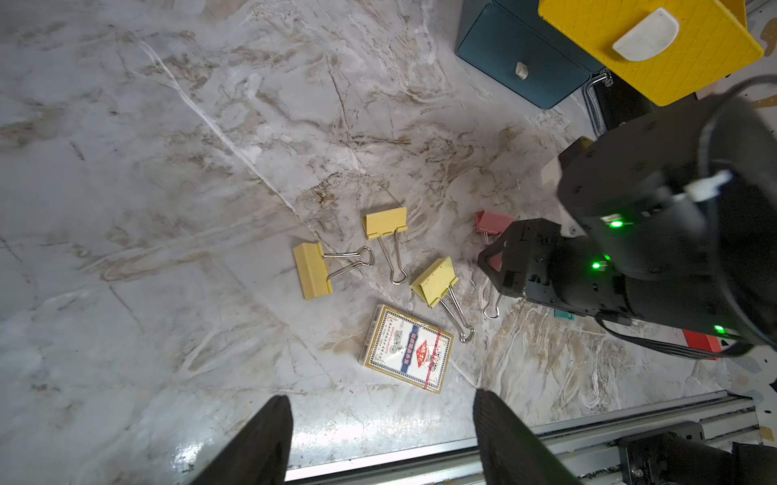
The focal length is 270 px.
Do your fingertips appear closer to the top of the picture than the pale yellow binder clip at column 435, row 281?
No.
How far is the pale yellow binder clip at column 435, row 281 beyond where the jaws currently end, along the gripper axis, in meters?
The pale yellow binder clip at column 435, row 281: 0.194 m.
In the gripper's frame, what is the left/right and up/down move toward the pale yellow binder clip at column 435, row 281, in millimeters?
It's 58 mm to the right and 77 mm down in the gripper's frame.
